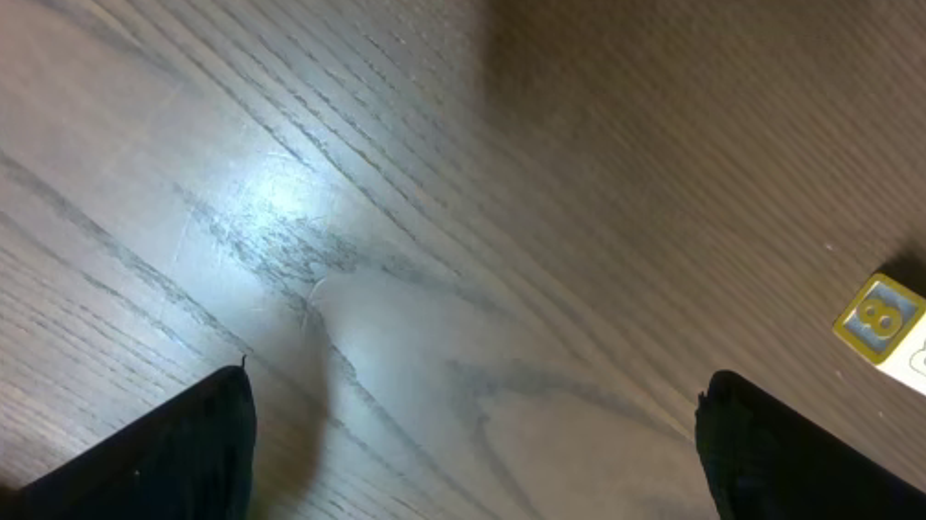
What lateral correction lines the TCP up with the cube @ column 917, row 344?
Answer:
It's 15.6 centimetres to the right.
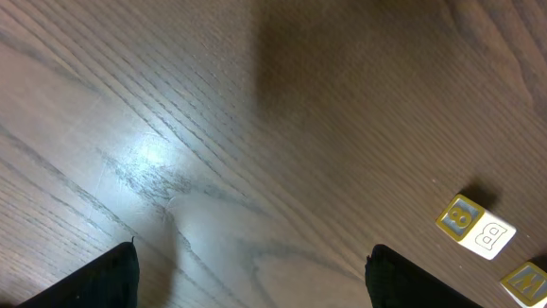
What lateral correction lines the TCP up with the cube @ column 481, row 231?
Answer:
It's 15.8 centimetres to the right.
